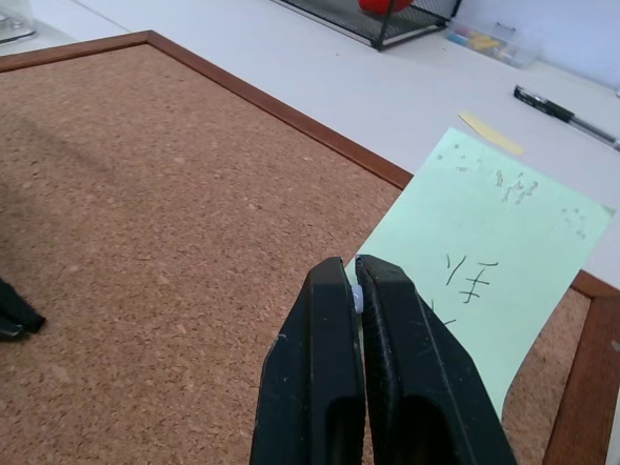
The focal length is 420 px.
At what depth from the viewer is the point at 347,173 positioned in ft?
0.818

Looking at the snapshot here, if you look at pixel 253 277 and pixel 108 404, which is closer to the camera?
pixel 108 404

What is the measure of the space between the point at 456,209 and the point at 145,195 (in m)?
0.149

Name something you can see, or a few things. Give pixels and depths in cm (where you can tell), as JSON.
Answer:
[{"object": "green note", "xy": [493, 254], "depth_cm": 11.5}, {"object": "pushpin", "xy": [356, 297]}]

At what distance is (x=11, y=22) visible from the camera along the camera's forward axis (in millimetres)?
308

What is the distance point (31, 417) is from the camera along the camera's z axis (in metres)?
0.124

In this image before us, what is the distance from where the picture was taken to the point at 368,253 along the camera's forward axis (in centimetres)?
11.7

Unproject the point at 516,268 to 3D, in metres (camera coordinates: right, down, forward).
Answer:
(0.057, 0.010, 0.113)

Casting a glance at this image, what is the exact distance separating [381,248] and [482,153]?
0.044 m

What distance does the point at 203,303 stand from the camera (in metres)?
0.165

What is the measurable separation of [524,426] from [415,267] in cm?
8.9

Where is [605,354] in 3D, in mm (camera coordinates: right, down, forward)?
(131, 54, 181)

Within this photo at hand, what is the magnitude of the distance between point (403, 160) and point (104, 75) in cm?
21.0

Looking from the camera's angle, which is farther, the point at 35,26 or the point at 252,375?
the point at 35,26

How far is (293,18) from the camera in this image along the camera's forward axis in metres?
0.430

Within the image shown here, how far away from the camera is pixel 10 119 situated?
0.743 ft

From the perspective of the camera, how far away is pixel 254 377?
147 mm

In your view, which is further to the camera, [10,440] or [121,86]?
[121,86]
